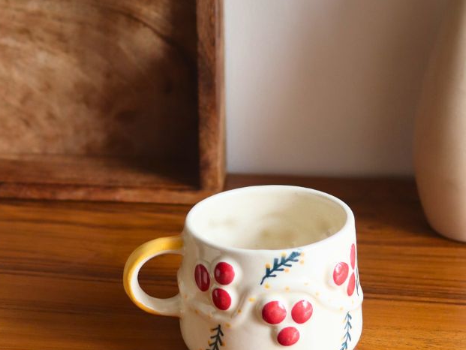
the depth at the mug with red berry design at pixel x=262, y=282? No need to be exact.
0.88 m.
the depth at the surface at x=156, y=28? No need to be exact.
1.12 m.
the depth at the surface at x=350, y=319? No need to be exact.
0.91 m.
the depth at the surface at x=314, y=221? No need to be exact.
0.96 m.
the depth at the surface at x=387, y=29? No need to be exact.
1.11 m.
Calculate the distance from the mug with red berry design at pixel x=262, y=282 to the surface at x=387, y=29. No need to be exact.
0.28 m.
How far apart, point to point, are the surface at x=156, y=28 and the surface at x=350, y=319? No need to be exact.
0.28 m.
